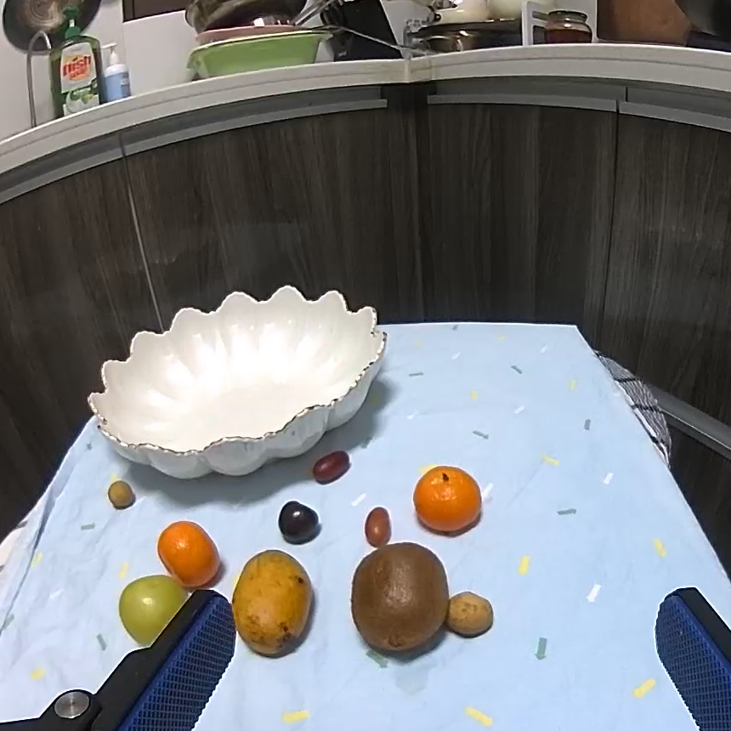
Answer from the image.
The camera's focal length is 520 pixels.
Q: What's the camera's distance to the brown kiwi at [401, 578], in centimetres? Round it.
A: 27 cm
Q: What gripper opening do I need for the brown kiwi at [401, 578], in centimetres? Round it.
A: 5 cm
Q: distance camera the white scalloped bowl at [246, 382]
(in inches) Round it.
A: 21 in
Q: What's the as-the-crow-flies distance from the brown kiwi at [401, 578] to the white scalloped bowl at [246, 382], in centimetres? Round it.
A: 35 cm
